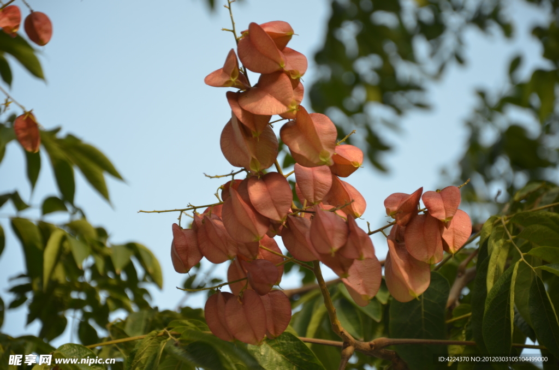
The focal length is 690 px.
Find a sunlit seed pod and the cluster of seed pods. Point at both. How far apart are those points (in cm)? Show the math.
Sunlit seed pod: at (404, 273), depth ≈ 45.5 cm
Cluster of seed pods: at (274, 198), depth ≈ 43.7 cm
Offset across the image ≈ 10.0 cm
Depth offset = 45.5 - 43.7 = 1.8 cm
Total distance = sqrt(offset across the image^2 + depth offset^2) = sqrt(10.0^2 + 1.8^2) = 10.2 cm
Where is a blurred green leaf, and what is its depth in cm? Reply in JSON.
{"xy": [499, 313], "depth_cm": 50.6}
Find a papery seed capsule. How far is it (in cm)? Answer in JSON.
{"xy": [247, 318], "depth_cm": 46.9}
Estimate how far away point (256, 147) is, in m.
0.442
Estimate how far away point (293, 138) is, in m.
0.448
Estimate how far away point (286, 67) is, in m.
0.450
